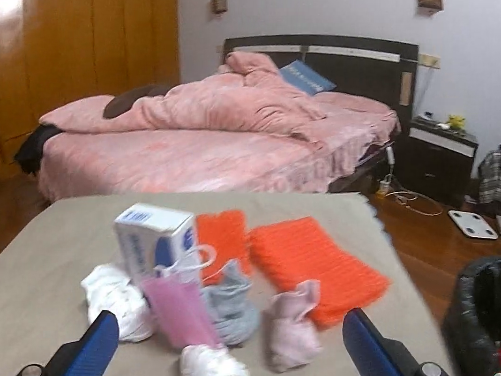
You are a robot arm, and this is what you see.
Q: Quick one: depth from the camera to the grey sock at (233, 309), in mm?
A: 215 millimeters.
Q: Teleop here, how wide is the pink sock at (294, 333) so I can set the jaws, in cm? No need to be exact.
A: 4 centimeters.
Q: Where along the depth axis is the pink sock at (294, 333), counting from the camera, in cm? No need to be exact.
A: 21 centimeters.
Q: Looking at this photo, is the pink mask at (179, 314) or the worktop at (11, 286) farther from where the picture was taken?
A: The worktop.
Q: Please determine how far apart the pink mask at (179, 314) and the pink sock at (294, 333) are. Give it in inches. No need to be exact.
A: 4 inches.
